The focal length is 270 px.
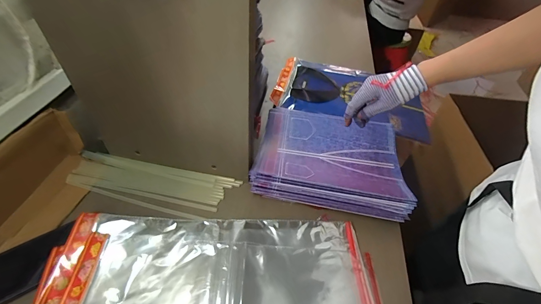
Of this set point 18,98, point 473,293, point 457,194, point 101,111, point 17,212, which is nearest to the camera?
point 473,293

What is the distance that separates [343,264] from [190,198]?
0.301 metres

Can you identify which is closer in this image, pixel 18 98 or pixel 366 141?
pixel 18 98

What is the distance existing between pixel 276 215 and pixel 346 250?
0.438 ft

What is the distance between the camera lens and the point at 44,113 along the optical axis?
1.486 feet

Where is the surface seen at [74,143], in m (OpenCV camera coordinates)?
(-0.391, -0.017, 0.531)

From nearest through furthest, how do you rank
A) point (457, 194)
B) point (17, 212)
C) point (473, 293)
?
point (473, 293)
point (17, 212)
point (457, 194)

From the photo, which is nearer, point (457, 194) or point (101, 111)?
point (101, 111)

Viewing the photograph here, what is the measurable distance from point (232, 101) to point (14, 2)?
0.365 meters

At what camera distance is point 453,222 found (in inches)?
28.38

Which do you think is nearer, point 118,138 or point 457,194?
point 118,138

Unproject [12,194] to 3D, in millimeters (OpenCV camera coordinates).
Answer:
(-447, 74, 460)

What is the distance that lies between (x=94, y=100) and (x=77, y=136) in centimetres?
9.6

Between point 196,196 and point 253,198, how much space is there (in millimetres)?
110

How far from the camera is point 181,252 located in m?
0.434

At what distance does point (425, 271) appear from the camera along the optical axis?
0.675 m

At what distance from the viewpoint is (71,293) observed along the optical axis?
0.376 m

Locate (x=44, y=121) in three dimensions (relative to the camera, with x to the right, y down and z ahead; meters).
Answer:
(-0.389, -0.053, 0.456)

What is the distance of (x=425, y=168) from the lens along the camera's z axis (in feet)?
3.408

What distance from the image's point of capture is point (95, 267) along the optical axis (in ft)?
1.314

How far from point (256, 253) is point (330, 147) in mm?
271

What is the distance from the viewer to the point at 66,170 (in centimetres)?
52.5

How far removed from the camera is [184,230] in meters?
0.456
